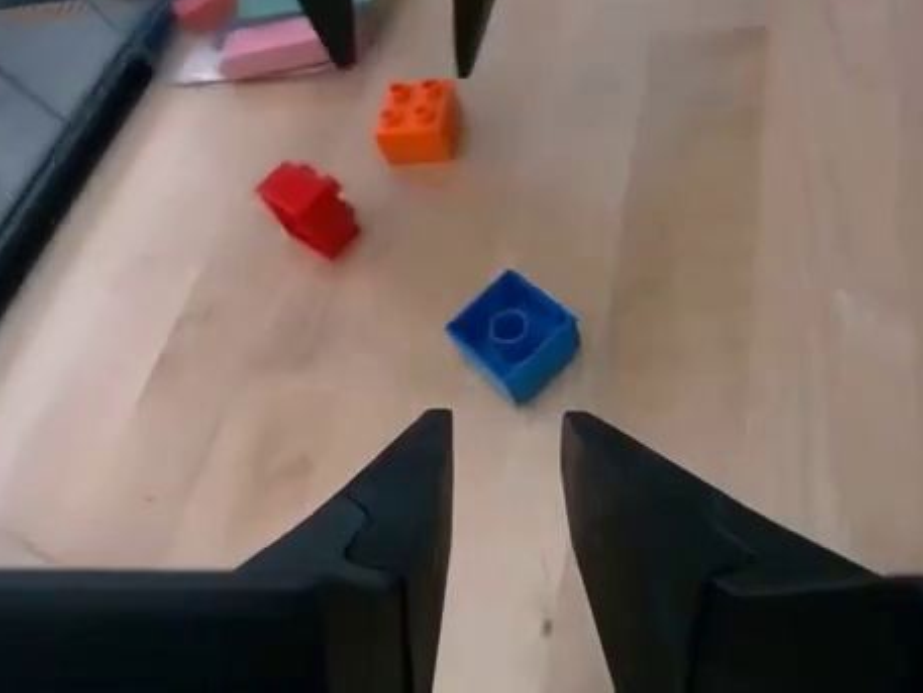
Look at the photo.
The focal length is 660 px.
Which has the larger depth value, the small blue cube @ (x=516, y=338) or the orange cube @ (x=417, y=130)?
The orange cube.

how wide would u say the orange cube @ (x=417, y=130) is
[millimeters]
Roughly 36 millimeters.

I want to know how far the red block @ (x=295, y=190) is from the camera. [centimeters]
Roughly 26.5 centimeters.

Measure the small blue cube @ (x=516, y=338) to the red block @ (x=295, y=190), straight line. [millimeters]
Roughly 116 millimeters.

